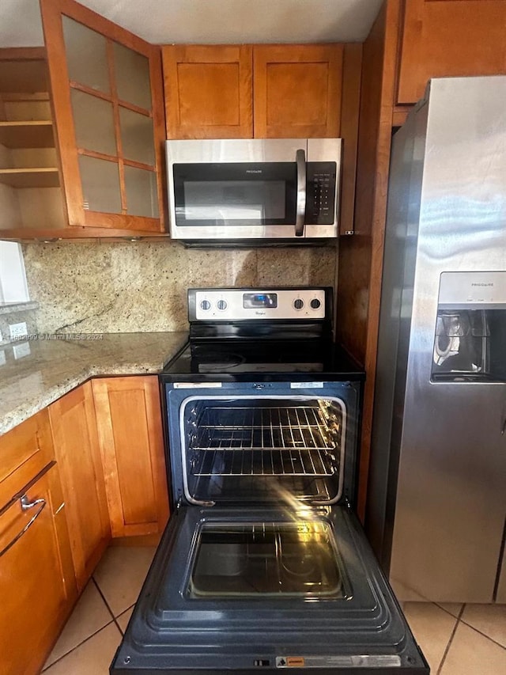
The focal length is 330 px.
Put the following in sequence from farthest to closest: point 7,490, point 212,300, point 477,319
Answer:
point 212,300, point 477,319, point 7,490

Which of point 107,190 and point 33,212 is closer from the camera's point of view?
point 107,190

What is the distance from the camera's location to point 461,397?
44.1 inches

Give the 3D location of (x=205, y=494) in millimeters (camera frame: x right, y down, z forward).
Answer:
(-204, 666, 1407)

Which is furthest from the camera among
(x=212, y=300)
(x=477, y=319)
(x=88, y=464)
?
(x=212, y=300)

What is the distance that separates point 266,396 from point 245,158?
1025mm

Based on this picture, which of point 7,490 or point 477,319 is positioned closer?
point 7,490

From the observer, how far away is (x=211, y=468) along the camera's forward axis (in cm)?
154

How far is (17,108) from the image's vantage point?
166 cm

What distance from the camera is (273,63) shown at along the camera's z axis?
4.67ft

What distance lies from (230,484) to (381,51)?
1.78 meters

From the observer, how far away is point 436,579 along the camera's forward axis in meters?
1.27

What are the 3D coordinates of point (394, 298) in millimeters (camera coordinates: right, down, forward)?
(508, -139, 1189)

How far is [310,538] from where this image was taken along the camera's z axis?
1175 millimetres

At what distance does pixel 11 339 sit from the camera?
180 centimetres

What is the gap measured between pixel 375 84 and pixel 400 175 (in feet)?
1.30

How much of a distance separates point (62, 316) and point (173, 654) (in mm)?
1748

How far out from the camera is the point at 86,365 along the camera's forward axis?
136 cm

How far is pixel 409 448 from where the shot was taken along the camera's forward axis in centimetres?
117

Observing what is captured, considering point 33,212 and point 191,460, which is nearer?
point 191,460

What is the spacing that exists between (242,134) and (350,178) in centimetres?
52

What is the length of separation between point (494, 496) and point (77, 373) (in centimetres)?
161

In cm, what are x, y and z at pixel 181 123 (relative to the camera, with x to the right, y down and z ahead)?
(-32, -95, 146)
